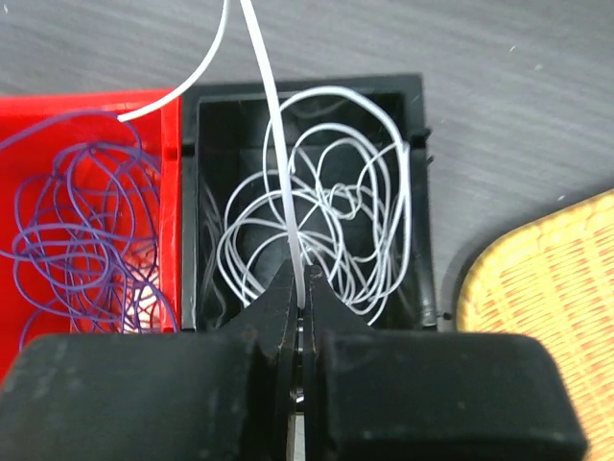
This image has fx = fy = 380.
the depth at the point at (16, 81), in meters? Leave out the unit. 0.283
the point at (335, 324) or the point at (325, 227) nearer to camera point at (335, 324)
please estimate depth for the point at (322, 191)
Answer in meters. Leave out the unit. 0.248
need distance the point at (335, 324) to the point at (169, 84)
Answer in meters. Leave out the unit. 0.251
